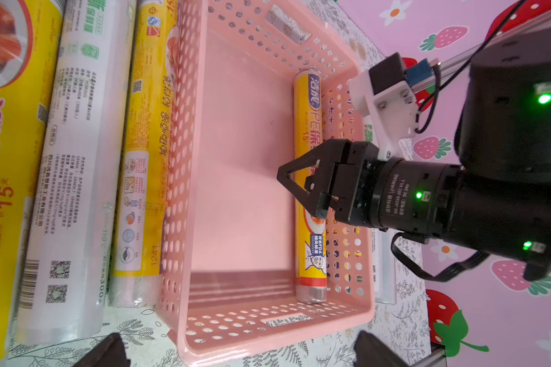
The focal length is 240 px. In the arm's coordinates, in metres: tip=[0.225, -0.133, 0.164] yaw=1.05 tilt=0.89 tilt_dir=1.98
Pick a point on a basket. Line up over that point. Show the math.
Basket: pixel (244, 338)
Where the gripper would land: (174, 307)
Offset right in the picture ~ 0.058 m
Offset up in the picture ~ -0.028 m
Picture right, in the arm's axes = (cos(yaw), sin(yaw)) = (cos(1.05), sin(1.05)) = (0.498, 0.867)
Picture up, in the arm's axes = (-sin(yaw), cos(yaw)) = (-0.867, 0.498)
Move = offset right * picture right + offset up * picture up = 0.058 * (0.498, 0.867) + (-0.028) * (-0.867, 0.498) = (0.053, 0.036) m
New position = tip + move = (0.225, -0.133) + (0.053, 0.036) = (0.278, -0.097) m
Distance to move = sqrt(0.053**2 + 0.036**2) = 0.064 m
Lined up to begin with (within 0.02 m)? 0.064 >= 0.02, so no
